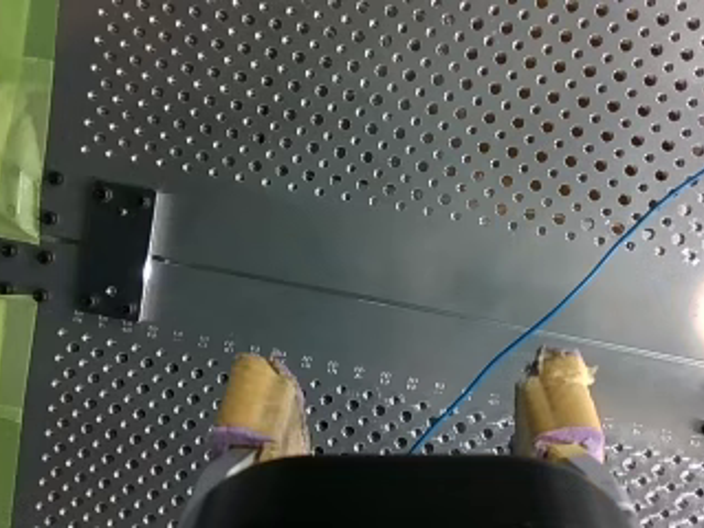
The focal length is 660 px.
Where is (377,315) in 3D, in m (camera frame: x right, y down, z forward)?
(0.018, 0.037, 0.477)

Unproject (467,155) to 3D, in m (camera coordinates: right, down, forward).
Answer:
(0.081, -0.076, 0.459)

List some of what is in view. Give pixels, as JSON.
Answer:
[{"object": "cable", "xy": [617, 247]}]

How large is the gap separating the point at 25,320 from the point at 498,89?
15.50 inches

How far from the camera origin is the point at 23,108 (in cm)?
51.7

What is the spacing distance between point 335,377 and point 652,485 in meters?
0.235

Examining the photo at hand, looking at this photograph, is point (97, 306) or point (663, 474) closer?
point (663, 474)

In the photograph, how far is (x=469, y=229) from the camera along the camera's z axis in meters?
0.461

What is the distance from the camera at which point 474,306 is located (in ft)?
1.519

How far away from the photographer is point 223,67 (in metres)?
0.487

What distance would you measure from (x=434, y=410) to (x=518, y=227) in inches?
5.65

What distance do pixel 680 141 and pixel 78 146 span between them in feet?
1.407

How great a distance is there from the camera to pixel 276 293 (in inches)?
19.29

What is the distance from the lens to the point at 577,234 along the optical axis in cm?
44.7

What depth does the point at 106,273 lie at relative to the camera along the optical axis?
51.0 cm

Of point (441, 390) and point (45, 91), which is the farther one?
point (45, 91)

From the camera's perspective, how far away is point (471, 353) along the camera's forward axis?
1.525 feet

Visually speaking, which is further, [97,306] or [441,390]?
[97,306]
